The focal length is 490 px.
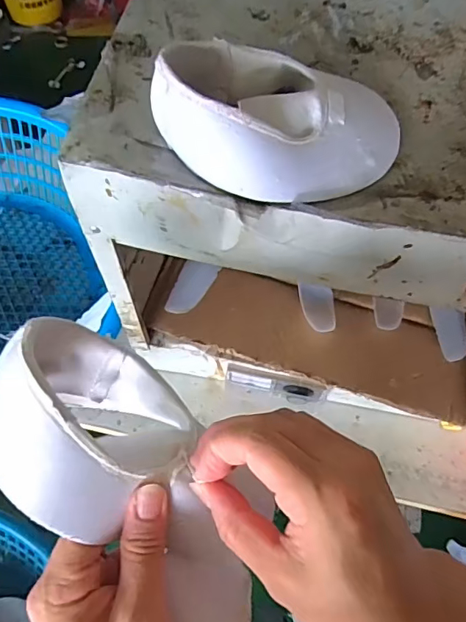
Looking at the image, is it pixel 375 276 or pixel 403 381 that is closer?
pixel 375 276

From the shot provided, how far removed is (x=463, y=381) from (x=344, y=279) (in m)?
0.304

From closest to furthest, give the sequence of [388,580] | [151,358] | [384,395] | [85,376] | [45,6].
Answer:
1. [388,580]
2. [85,376]
3. [384,395]
4. [151,358]
5. [45,6]

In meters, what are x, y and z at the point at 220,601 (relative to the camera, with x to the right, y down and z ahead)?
(-0.007, 0.151, 0.255)

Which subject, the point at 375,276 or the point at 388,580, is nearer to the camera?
the point at 388,580

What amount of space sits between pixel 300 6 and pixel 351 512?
394 mm

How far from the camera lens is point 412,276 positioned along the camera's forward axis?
1.104ft

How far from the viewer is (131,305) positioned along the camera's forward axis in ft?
1.615

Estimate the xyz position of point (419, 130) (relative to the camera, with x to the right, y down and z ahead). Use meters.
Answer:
(0.137, -0.133, 0.362)

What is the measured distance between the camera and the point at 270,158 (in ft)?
0.972

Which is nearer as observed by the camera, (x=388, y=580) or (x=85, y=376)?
(x=388, y=580)

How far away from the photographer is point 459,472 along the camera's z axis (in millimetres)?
609

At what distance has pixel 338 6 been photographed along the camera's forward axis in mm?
411

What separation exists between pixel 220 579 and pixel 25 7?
2.228 m

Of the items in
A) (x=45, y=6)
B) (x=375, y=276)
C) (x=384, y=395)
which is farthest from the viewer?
(x=45, y=6)

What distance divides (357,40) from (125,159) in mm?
225

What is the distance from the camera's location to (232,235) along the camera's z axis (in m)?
0.326

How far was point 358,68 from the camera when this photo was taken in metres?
0.386

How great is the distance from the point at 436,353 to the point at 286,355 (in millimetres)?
180

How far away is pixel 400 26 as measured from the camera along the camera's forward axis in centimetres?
40.4

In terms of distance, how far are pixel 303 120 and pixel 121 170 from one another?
120 mm

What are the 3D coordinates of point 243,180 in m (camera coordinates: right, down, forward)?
(0.007, -0.080, 0.302)

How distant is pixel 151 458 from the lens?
24.7cm
